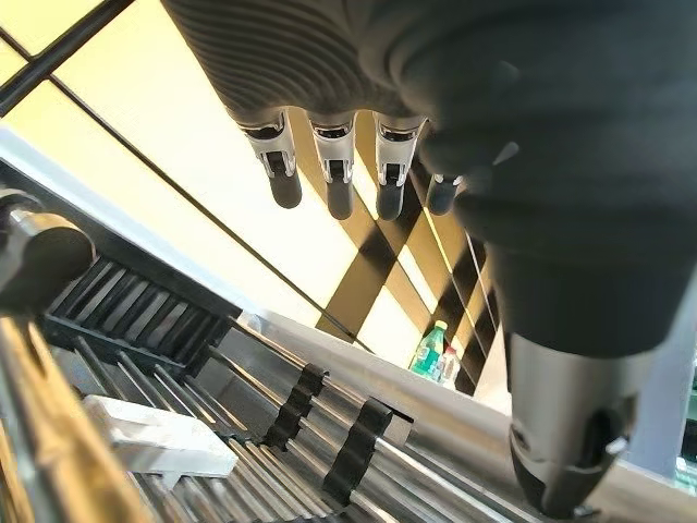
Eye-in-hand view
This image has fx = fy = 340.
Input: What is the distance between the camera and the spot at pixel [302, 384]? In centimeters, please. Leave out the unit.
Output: 48.7
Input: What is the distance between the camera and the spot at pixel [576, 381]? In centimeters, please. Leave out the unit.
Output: 6.8
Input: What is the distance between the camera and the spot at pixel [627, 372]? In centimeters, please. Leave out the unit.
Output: 6.4
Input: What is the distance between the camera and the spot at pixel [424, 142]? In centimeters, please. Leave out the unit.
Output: 6.8
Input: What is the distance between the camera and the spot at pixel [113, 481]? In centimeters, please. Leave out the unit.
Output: 12.1
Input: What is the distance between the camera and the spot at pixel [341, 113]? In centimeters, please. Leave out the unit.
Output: 10.3
